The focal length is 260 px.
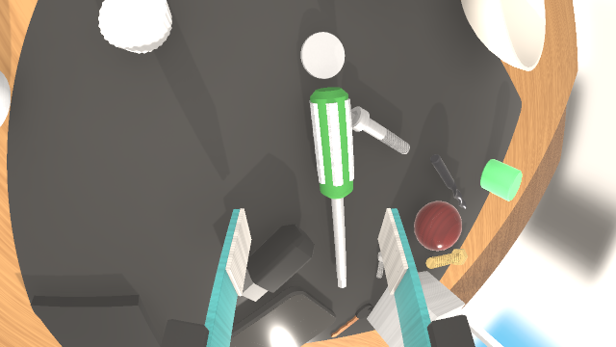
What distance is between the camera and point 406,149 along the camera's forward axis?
15.2 centimetres

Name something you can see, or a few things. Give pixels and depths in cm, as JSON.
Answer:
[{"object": "plug", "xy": [276, 261], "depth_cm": 12.8}, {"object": "screwdriver", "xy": [334, 160], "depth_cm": 12.1}, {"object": "cap", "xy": [135, 23], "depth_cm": 6.0}, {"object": "coin", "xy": [322, 55], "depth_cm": 11.6}, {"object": "bolt", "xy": [376, 130], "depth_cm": 13.6}, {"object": "ball", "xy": [438, 226], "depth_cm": 16.8}]

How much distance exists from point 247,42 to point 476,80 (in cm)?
18.6

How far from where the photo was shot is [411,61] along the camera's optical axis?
14.1 centimetres

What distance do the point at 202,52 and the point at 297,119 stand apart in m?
0.055

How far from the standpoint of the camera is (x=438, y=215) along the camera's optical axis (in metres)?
0.171

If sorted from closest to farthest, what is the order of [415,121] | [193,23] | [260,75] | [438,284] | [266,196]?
[193,23] < [260,75] < [266,196] < [415,121] < [438,284]

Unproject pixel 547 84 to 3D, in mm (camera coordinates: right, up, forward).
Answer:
(377, 140, 267)

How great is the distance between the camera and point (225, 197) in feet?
0.408

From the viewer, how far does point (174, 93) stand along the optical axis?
96 millimetres

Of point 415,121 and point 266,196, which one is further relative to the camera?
point 415,121

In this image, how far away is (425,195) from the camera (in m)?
0.195

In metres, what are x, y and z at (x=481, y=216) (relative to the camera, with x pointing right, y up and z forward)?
(0.219, -0.054, 0.274)

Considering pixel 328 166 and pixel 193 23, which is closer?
pixel 193 23

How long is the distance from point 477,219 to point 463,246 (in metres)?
0.039

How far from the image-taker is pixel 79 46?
6.9cm

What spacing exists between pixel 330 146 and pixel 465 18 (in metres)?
0.155

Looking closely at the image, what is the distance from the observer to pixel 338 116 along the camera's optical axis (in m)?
0.113
